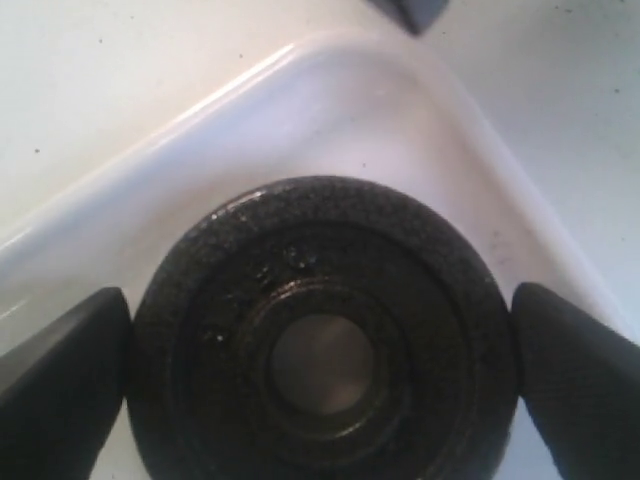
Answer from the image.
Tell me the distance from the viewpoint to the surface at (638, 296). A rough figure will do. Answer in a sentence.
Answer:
The distance from the camera to the surface at (638, 296) is 0.12 meters.
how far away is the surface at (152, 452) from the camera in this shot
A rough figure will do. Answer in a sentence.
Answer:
From the look of it, the surface at (152, 452) is 0.09 meters from the camera.
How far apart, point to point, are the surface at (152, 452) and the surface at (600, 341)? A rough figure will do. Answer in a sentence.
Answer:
The segment joining the surface at (152, 452) and the surface at (600, 341) has a length of 0.08 meters.
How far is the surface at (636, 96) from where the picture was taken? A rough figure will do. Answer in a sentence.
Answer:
Looking through the camera, the surface at (636, 96) is about 0.12 meters away.
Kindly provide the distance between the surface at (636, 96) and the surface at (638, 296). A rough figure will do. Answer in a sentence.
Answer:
The real-world distance between the surface at (636, 96) and the surface at (638, 296) is approximately 0.05 meters.
